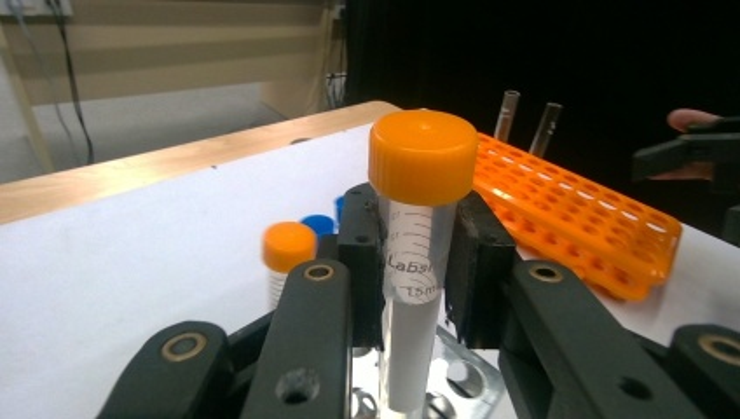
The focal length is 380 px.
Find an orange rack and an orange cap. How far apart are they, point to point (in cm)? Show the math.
Orange rack: pixel (569, 219), depth ~ 35.5 cm
Orange cap: pixel (423, 140), depth ~ 8.0 cm
Gap in the image plane ~ 17.8 cm
Depth gap = 35.5 - 8.0 = 27.5 cm
Distance = sqrt(gap in the image plane**2 + depth gap**2) = sqrt(17.8**2 + 27.5**2) = 32.8 cm
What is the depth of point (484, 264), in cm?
7.9
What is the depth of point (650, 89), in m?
0.887
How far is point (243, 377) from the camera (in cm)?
6.4
